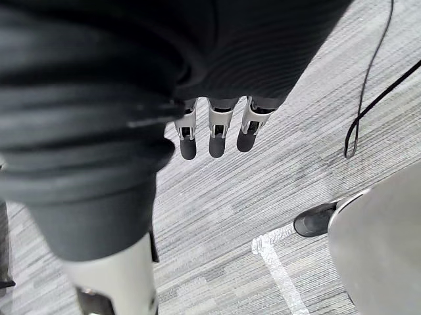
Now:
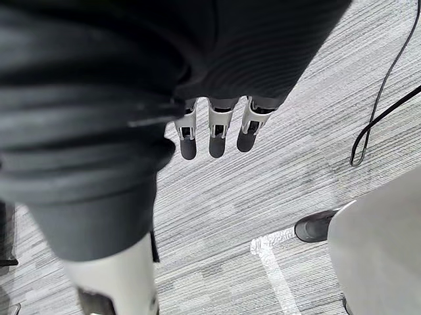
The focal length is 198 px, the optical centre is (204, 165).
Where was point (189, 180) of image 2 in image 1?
[185, 185]
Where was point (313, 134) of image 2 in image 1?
[303, 129]
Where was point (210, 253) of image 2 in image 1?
[212, 257]
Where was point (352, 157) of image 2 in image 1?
[346, 148]
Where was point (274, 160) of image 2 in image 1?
[267, 158]
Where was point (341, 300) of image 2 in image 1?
[345, 292]
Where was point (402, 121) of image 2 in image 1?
[388, 110]
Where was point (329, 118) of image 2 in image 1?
[317, 113]
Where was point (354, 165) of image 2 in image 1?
[347, 156]
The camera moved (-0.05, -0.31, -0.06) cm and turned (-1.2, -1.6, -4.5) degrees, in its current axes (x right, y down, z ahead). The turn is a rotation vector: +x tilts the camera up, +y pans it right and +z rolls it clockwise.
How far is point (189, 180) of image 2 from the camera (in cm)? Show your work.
Same point in image 1: (185, 185)
Lens distortion: small
With the camera's turn undone = (185, 185) rotated by (1.2, 1.6, 4.5) degrees = (189, 179)
Disparity in y = 179 - 180 = -1 px, too small to triangulate
Depth by eye ≈ 65.6 cm
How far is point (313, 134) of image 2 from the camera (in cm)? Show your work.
Same point in image 1: (303, 129)
Lens distortion: small
With the camera's turn undone = (303, 129) rotated by (1.2, 1.6, 4.5) degrees = (313, 132)
Disparity in y = 132 - 134 = -2 px, too small to triangulate
Depth by eye ≈ 53.0 cm
